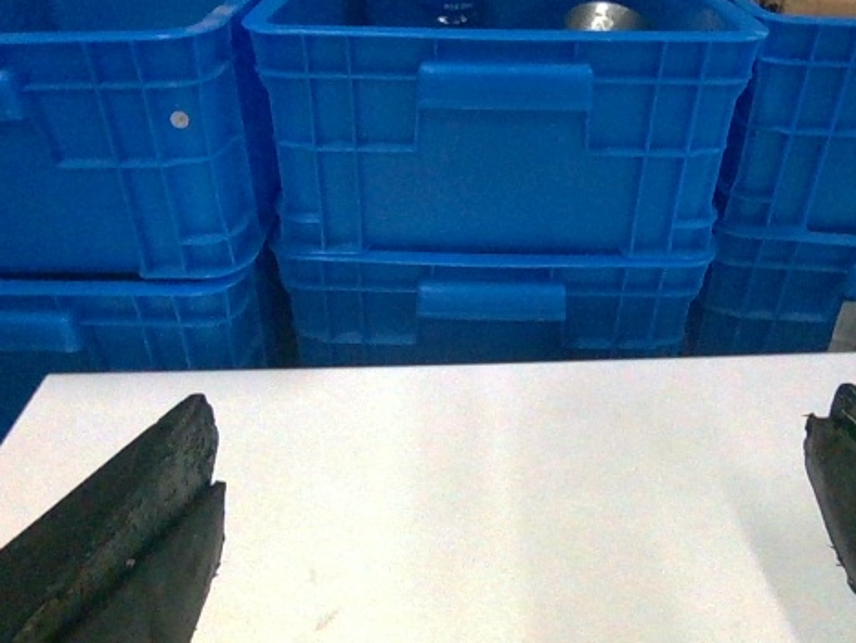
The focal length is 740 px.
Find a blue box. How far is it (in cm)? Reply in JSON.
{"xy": [508, 136], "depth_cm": 46.3}
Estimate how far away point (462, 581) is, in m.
0.355
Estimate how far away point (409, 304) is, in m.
0.530
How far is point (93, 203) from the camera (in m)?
0.448
